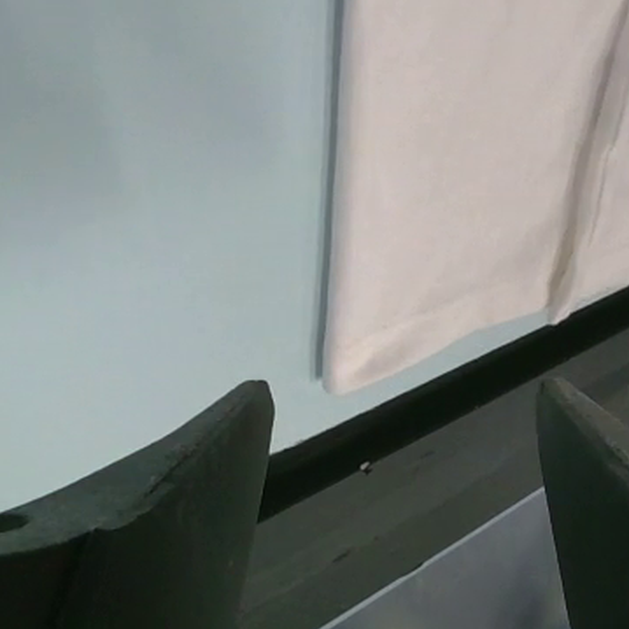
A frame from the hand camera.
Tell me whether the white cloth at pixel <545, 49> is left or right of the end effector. right
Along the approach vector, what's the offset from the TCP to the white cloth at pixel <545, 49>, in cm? approximately 16.6 cm
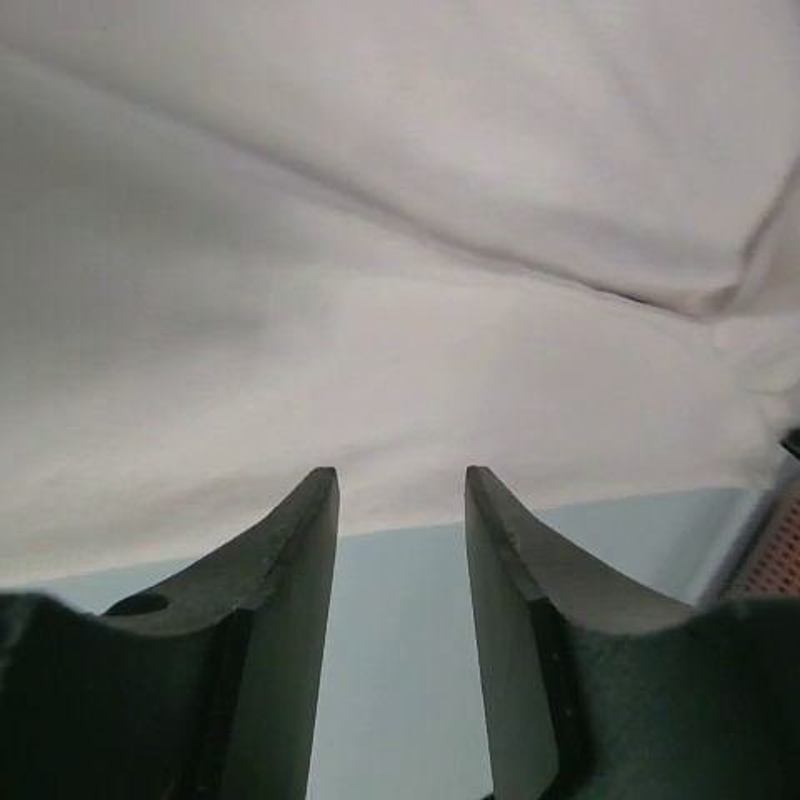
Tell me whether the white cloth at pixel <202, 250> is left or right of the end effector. left
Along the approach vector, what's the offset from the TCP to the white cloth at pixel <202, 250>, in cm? approximately 4.0 cm
